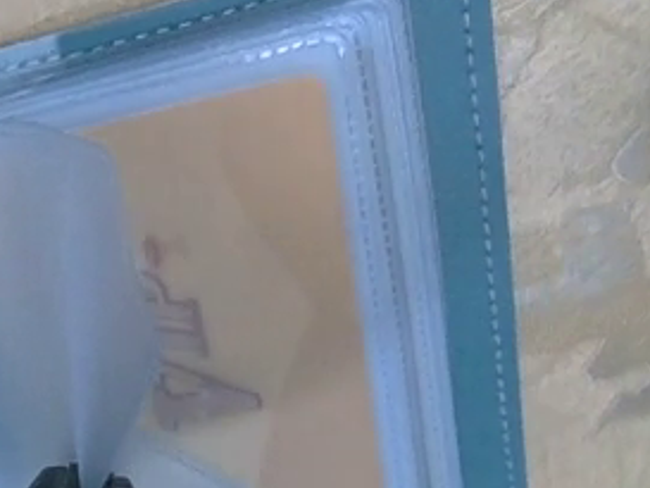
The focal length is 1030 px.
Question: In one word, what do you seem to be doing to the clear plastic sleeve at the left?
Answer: Turning

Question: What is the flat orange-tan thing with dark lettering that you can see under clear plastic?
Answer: A card

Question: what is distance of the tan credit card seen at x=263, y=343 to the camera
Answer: 16.5 cm

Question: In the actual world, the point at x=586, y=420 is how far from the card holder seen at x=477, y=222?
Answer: 4.9 cm

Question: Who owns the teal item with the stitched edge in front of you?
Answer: I can't tell who owns it from this photo.

